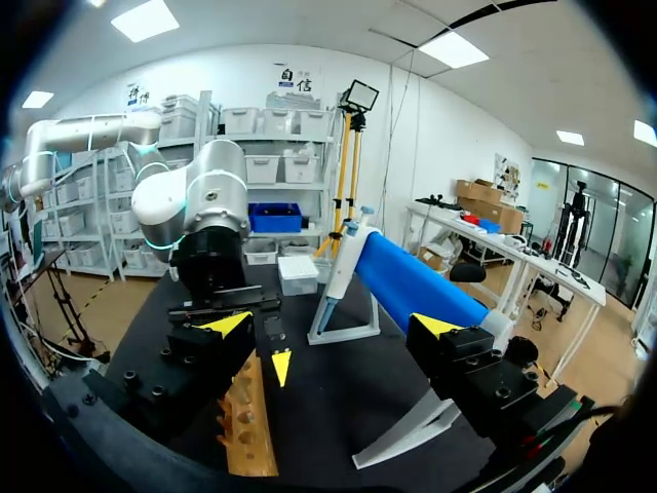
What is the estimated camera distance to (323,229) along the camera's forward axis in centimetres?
201.8

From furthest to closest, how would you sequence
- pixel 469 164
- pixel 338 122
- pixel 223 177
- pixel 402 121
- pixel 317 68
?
pixel 469 164, pixel 402 121, pixel 317 68, pixel 338 122, pixel 223 177

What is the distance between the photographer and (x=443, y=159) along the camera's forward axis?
2.722 meters

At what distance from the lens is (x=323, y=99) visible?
2047 mm

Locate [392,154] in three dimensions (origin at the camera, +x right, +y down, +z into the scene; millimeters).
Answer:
(745, -1070, 2489)

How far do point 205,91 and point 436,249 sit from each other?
304.6cm

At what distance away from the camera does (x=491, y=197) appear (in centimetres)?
275.8

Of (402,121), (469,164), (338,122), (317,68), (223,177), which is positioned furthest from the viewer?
(469,164)

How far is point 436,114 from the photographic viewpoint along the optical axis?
2459 mm

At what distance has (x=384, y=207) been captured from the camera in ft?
8.764

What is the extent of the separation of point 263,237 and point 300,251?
0.426 meters

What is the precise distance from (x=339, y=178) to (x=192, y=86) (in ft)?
6.613

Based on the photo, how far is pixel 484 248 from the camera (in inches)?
98.92

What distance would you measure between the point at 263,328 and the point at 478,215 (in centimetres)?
313.3

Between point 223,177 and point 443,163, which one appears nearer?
point 223,177

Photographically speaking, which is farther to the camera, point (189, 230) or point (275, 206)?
point (275, 206)

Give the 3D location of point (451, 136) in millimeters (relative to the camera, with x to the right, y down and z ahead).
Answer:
(1773, -1563, 2628)

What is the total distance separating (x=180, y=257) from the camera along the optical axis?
157 mm

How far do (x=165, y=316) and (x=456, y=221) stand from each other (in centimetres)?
217.3

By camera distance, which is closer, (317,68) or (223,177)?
(223,177)

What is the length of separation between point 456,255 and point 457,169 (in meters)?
1.329

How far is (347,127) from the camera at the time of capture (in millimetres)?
1570

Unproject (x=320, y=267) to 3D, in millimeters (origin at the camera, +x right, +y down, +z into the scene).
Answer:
(-42, 93, 740)
